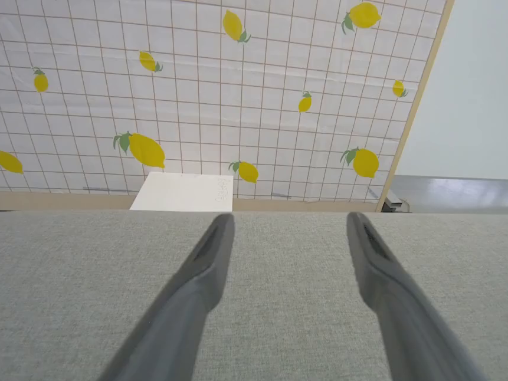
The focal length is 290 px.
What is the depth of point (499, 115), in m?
1.011
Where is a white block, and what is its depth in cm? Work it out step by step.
Position in the image: (183, 191)
Edge pixels: (139, 190), (233, 193)
Size in the image = √((233 − 139)² + (193 − 190)²) = 94 px
Real size ≈ 22.9 cm
Distance from the camera = focal length × real size / size in the image = 290 × 22.9 / 94 = 70.6 cm
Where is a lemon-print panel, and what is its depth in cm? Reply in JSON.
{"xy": [167, 88], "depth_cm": 66.7}
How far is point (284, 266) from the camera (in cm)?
24.0
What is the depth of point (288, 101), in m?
0.720
